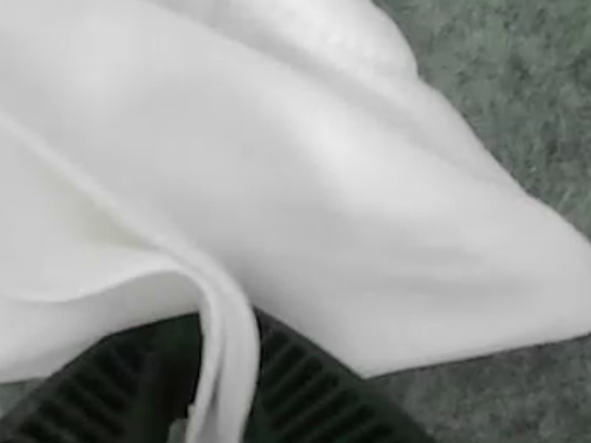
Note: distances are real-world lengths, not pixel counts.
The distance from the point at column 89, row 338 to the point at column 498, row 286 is six centimetres.
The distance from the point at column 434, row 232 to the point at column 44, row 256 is six centimetres.
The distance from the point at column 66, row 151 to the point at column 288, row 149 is three centimetres.
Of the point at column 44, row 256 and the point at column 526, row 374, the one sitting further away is the point at column 526, row 374.
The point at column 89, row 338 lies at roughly twelve centimetres from the camera.
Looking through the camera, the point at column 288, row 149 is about twelve centimetres away.
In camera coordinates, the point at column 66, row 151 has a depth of eleven centimetres.
